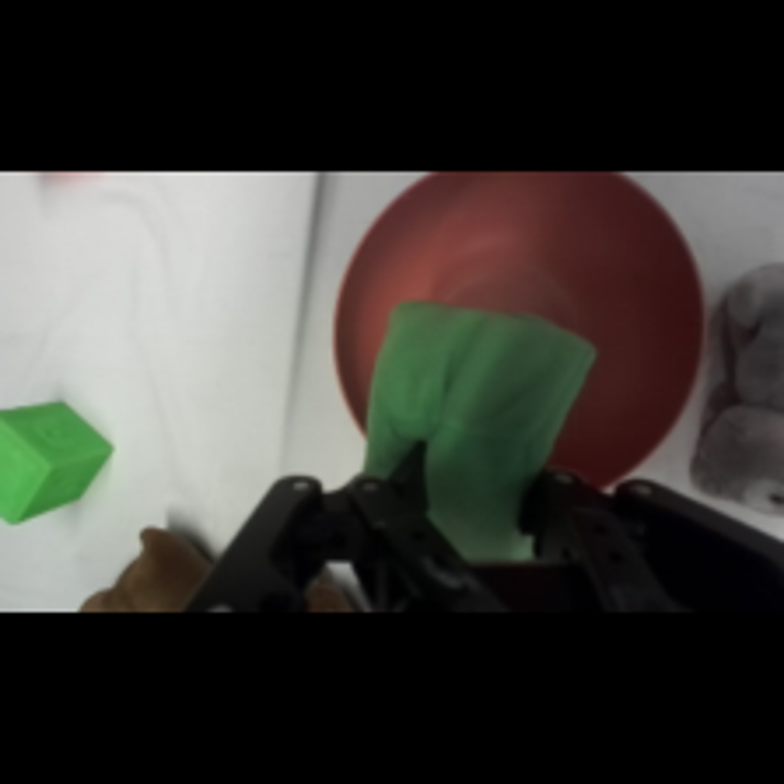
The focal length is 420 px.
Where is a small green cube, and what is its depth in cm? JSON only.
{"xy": [47, 460], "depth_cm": 27.2}
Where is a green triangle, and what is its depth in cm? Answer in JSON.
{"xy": [477, 411], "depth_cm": 13.1}
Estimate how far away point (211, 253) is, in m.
0.288
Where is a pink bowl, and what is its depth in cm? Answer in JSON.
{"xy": [614, 299], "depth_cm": 22.9}
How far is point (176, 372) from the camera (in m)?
0.302
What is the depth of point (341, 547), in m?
0.110
